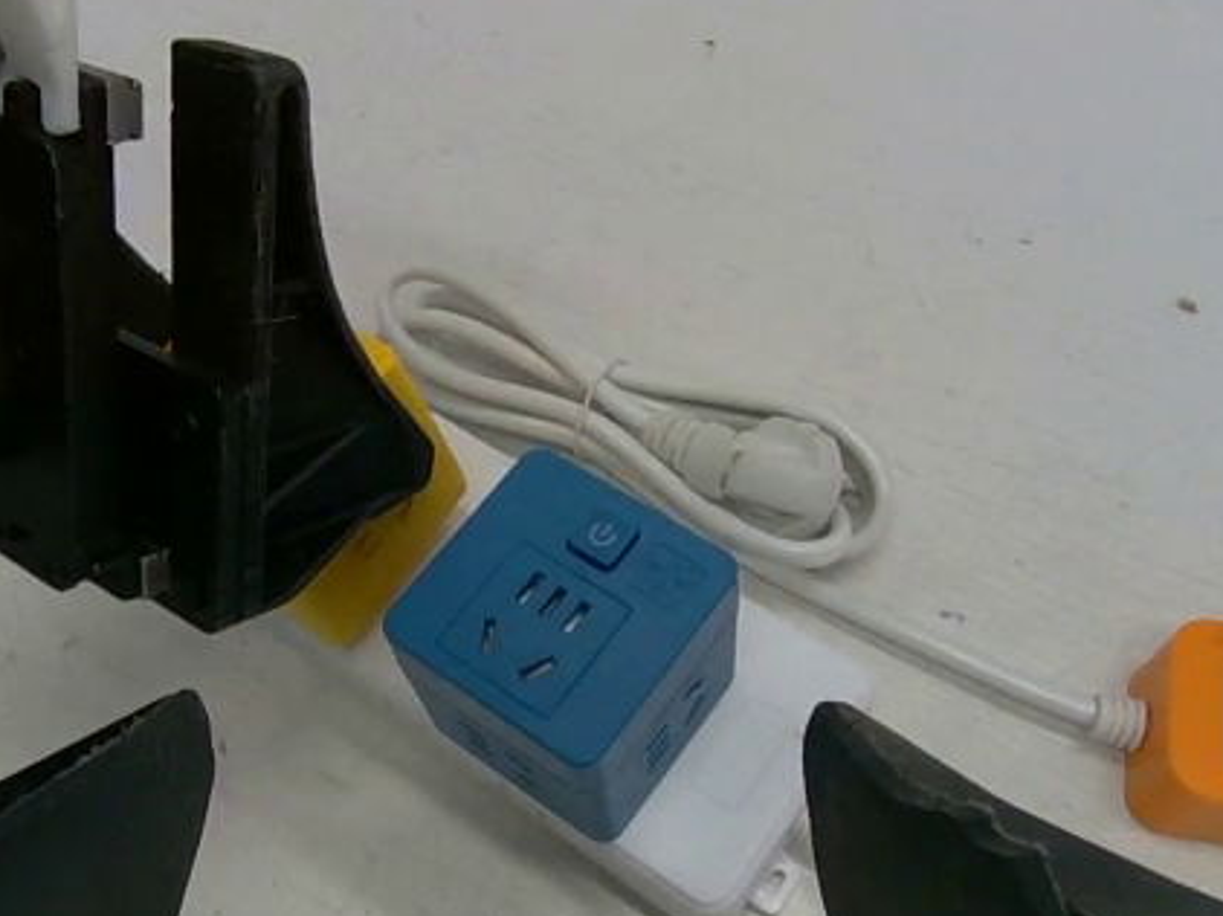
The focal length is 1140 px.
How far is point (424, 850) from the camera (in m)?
0.316
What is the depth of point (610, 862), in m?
0.289
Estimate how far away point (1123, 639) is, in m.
0.320
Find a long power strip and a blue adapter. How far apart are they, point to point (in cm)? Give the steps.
Long power strip: pixel (702, 853), depth ~ 27.6 cm
Blue adapter: pixel (566, 636), depth ~ 24.3 cm
Difference in the image plane ~ 6.3 cm
Depth difference = 27.6 - 24.3 = 3.3 cm
Straight-line distance = sqrt(difference in the image plane**2 + depth difference**2) = sqrt(6.3**2 + 3.3**2) = 7.1 cm
